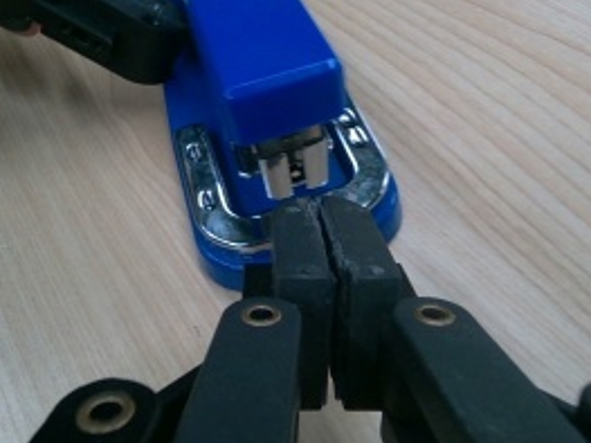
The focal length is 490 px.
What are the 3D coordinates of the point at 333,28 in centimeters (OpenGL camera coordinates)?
(1.4, 7.4, -18.7)

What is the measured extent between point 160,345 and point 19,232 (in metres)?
0.063

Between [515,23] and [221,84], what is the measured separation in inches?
5.24

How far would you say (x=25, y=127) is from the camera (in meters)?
0.173

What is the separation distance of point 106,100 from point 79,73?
0.072ft

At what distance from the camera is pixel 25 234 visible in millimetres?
148

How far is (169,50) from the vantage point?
145mm

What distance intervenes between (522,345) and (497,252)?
0.082 feet

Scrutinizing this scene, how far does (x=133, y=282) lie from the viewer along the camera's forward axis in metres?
0.136

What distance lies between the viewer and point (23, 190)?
157 mm

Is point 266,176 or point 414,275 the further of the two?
point 414,275

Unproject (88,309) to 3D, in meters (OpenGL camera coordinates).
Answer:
(-0.057, -0.024, -0.133)

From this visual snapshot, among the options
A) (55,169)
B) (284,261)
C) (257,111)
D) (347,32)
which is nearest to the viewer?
(284,261)

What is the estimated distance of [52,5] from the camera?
0.133m

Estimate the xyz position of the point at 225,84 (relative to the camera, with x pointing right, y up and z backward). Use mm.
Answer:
(-14, 27, -97)

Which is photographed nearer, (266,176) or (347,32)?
(266,176)

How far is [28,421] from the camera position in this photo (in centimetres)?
11.8

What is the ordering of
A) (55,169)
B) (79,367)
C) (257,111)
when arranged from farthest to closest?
1. (55,169)
2. (79,367)
3. (257,111)

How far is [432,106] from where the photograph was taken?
16.1 centimetres

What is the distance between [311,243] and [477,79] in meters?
0.114

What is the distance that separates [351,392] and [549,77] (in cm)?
13.6

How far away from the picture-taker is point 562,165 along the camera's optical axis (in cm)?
14.5

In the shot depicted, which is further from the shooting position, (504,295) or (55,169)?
(55,169)
